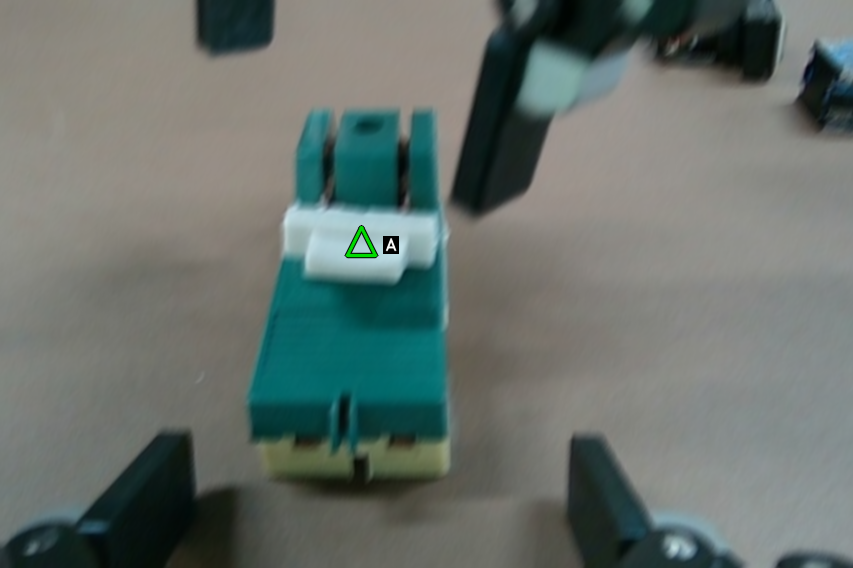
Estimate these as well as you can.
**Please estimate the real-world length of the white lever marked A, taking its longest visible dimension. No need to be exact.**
approx. 37 mm

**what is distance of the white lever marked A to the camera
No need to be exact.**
approx. 157 mm

